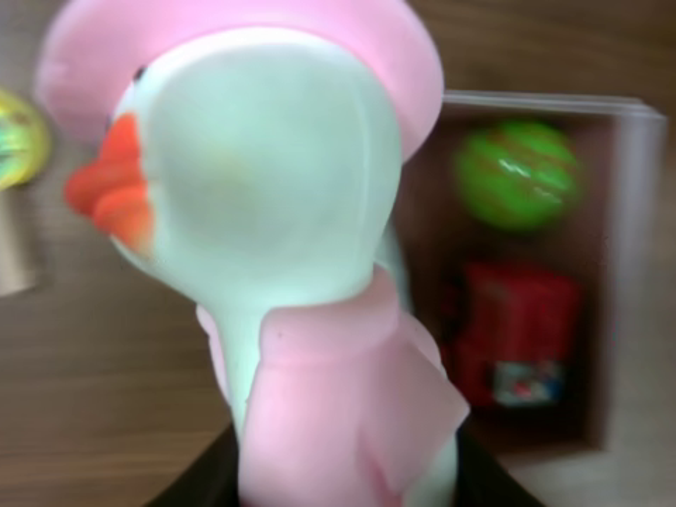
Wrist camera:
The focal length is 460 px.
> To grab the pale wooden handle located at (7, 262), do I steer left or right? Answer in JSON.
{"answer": "left"}
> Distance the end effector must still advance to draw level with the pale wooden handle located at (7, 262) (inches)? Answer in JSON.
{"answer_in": 5.2}
